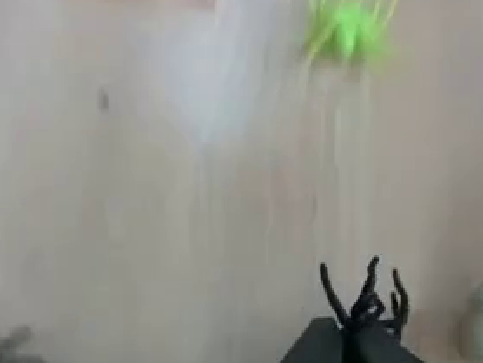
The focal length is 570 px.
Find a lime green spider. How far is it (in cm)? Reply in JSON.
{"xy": [348, 25], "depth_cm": 15.7}
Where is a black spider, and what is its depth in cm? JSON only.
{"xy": [363, 320], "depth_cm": 11.0}
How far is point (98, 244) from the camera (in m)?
0.125
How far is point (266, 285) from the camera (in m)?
0.128
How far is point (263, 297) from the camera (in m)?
0.127
